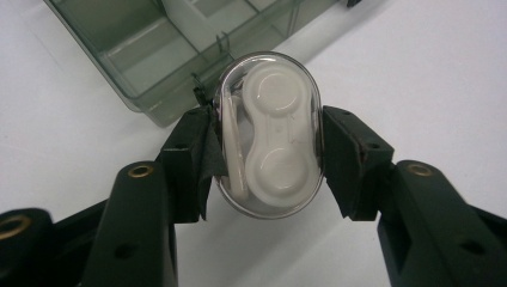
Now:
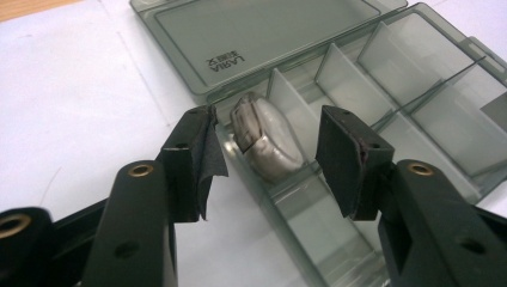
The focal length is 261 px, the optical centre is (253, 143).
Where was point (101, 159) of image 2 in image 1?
out of view
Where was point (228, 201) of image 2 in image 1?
[73, 56]
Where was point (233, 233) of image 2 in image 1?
[78, 85]
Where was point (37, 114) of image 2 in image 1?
out of view
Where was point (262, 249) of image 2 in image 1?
[108, 95]
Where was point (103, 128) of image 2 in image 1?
out of view
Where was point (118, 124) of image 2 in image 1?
out of view
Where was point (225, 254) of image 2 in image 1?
[69, 104]
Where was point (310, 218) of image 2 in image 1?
[159, 60]
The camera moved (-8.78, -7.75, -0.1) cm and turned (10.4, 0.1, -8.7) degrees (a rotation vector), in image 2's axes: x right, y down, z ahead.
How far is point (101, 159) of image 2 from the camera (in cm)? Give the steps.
Match in image 1: out of view, so can't triangulate
Depth by eye ≈ 17.2 cm
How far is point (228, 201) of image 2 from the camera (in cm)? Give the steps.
Match in image 1: (73, 56)
Lens distortion: small
Corrected for the turn = (73, 56) rotated by (-10.4, -0.1, 8.7) degrees = (92, 81)
Disparity in x = 92 - 228 = -136 px
Pixels from centre = 92 - 253 = -161 px
Depth = (focal length * move right - pixels from centre * move ahead) / disparity = (261 * (-8.78) - (-161) * (-0.1)) / (-136) = (-2291.58 - 16.1) / (-136) = -2307.68 / (-136) = 17.0 cm
